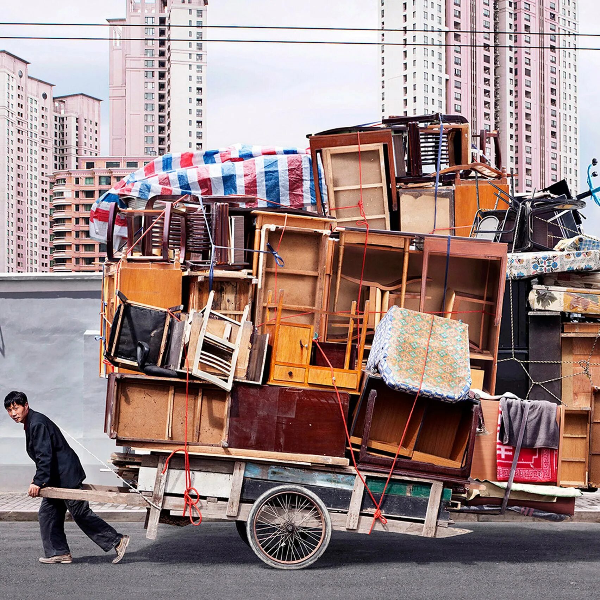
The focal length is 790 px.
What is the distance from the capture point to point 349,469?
24.7 feet

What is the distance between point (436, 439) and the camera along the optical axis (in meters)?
8.05

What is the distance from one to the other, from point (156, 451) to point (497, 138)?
8286 mm

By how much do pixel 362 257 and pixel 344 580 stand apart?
154 inches

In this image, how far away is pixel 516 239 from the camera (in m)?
10.8

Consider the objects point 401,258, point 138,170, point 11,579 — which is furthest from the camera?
point 138,170

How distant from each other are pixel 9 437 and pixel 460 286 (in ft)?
25.0

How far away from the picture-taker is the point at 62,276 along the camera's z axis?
502 inches

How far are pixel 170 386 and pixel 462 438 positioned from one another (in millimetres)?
2927

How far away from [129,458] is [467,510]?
11.1ft

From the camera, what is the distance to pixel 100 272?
42.1ft

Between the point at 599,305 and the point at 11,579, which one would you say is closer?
the point at 11,579

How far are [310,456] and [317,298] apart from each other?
1.95m

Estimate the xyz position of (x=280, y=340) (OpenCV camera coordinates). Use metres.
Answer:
(-0.19, 0.39, 7.71)

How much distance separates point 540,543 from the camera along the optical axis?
9188 mm

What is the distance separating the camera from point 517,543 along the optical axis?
9.17 metres

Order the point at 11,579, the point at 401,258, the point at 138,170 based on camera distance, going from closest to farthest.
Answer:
the point at 11,579 < the point at 401,258 < the point at 138,170

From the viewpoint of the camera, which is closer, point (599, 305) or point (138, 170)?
point (599, 305)

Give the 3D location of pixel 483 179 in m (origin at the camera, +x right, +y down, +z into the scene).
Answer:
(2.69, -1.77, 11.61)

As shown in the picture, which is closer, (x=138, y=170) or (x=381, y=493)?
(x=381, y=493)

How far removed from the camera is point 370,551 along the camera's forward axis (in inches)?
334

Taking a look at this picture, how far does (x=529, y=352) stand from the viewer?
1016 centimetres

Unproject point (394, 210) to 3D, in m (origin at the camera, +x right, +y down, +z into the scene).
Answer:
(1.24, -1.18, 10.38)
